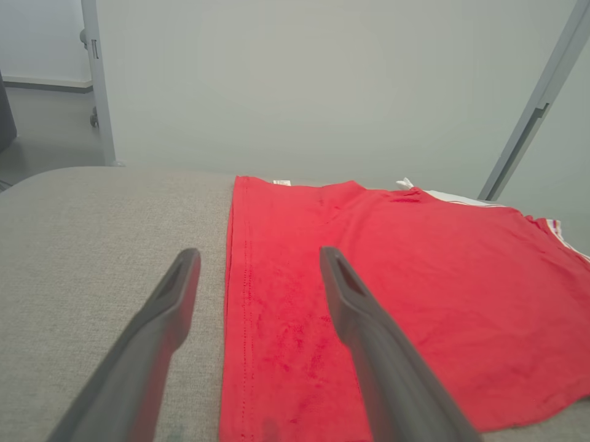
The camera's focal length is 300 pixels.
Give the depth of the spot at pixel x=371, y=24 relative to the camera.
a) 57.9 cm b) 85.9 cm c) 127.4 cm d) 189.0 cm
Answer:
a) 57.9 cm
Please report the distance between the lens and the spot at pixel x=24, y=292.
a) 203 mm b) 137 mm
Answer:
a) 203 mm
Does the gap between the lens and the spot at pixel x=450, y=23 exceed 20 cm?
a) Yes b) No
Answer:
a) Yes
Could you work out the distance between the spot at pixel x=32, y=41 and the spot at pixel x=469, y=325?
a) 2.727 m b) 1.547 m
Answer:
a) 2.727 m
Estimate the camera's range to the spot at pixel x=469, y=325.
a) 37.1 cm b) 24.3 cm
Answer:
b) 24.3 cm
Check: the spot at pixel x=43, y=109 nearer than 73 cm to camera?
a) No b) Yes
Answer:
a) No
